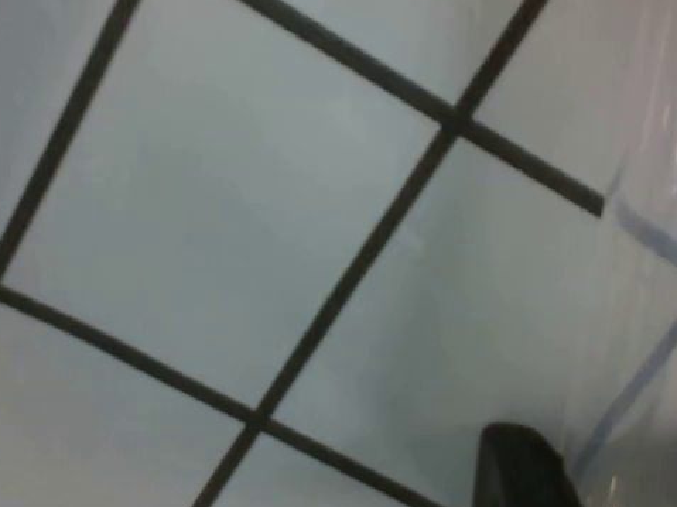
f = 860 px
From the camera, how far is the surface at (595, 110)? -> 4.4 inches.
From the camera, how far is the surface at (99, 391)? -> 4.8 inches.
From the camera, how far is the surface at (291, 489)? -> 5.1 inches.
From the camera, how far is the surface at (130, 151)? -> 4.4 inches.
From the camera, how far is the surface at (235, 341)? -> 4.8 inches.
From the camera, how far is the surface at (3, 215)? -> 4.5 inches.
